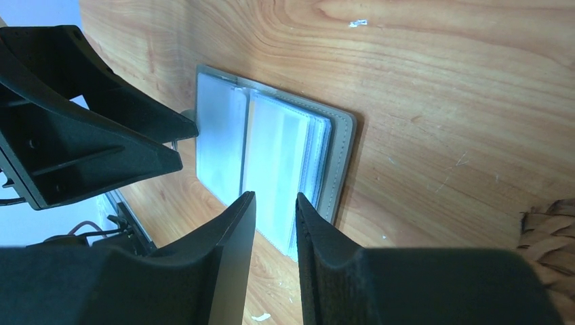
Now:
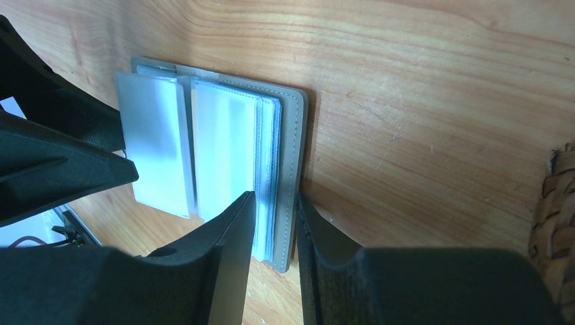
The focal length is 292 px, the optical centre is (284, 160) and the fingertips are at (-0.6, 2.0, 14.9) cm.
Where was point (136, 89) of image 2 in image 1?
[212, 95]
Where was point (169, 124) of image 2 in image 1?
[234, 127]
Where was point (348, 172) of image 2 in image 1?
[406, 192]
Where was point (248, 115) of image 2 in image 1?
[300, 130]
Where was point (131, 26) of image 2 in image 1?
[204, 42]
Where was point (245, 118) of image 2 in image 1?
[298, 133]
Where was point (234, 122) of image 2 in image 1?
[287, 134]
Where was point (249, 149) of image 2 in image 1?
[298, 160]
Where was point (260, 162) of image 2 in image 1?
[307, 171]
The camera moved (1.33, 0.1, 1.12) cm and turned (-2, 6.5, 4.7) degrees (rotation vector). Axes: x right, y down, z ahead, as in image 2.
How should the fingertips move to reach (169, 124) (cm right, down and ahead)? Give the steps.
In image 1: (234, 127)
Lens distortion: small
With the camera's turn undone = (234, 127) rotated by (2, -6.5, -4.7) degrees = (196, 121)
Parallax in x = 196 - 169 = 27 px
Pixels from centre = 196 - 284 = -88 px
Depth = (focal length * move right - pixels from centre * move ahead) / parallax = (292 * 1.33 - (-88) * 1.12) / 27 = (388.36 - (-98.56)) / 27 = 486.92 / 27 = 18.0 cm
Right of the camera = (x - centre x) * depth / focal length = (169 - 284) * 18.0 / 292 = -7.1 cm
Down from the camera = (y - centre y) * depth / focal length = (124 - 160) * 18.0 / 292 = -2.2 cm
From the fingertips = (right, down, depth) - fingertips = (-7.1, -2.2, 18.0) - (-0.6, 2.0, 14.9) = (-6.5, -4.2, 3.1) cm
Would the fingertips close on that exact spot? no
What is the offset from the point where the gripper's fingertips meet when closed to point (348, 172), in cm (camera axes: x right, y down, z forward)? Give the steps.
In image 1: (406, 192)
Lens distortion: small
With the camera's turn undone = (406, 192) rotated by (2, -6.5, -4.7) degrees = (370, 172)
Parallax in x = 370 - 348 = 22 px
Pixels from centre = 370 - 284 = 86 px
Depth = (focal length * move right - pixels from centre * move ahead) / parallax = (292 * 1.33 - 86 * 1.12) / 22 = (388.36 - 96.32) / 22 = 292.04 / 22 = 13.3 cm
Right of the camera = (x - centre x) * depth / focal length = (348 - 284) * 13.3 / 292 = 2.9 cm
Down from the camera = (y - centre y) * depth / focal length = (172 - 160) * 13.3 / 292 = 0.5 cm
From the fingertips = (right, down, depth) - fingertips = (2.9, 0.5, 13.3) - (-0.6, 2.0, 14.9) = (3.5, -1.5, -1.6) cm
Would the fingertips close on that exact spot? no
